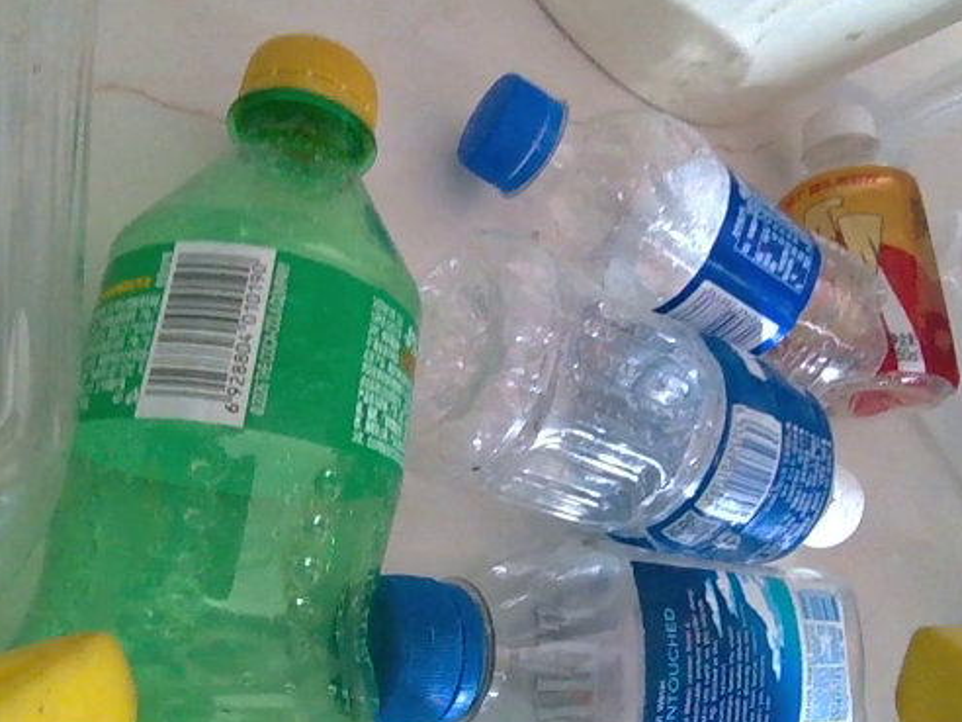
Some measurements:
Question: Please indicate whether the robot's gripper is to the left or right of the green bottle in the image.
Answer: right

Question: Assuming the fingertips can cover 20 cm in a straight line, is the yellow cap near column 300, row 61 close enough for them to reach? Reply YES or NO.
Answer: YES

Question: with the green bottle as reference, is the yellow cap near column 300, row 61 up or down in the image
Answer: up

